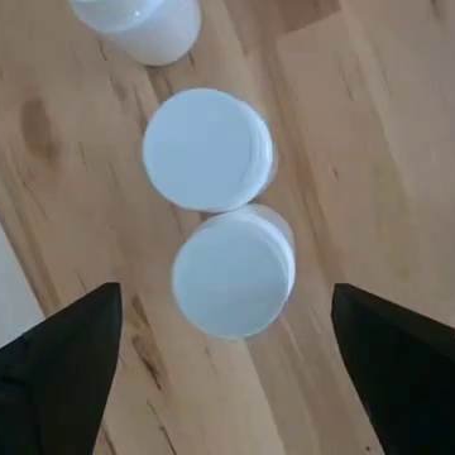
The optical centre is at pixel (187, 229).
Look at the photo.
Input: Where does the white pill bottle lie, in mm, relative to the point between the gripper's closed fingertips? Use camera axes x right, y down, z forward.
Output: (-25, -91, 37)
